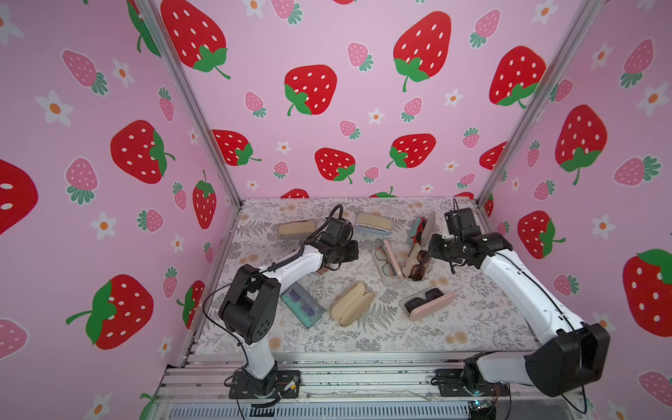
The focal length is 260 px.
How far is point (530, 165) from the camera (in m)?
0.95
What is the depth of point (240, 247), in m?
1.07
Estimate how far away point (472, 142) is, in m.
1.04
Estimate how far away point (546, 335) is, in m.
0.43
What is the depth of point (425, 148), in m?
1.06
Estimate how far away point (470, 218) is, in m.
0.62
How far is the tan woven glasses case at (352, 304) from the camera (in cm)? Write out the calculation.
Edge pixels: (342, 294), (361, 314)
Actual size ≈ 9.4 cm
Size in pixels = √((361 − 342)² + (314 − 294)²) = 28 px
Depth = focal length × actual size ÷ size in pixels = 260 × 9.4 ÷ 28 = 87.3 cm
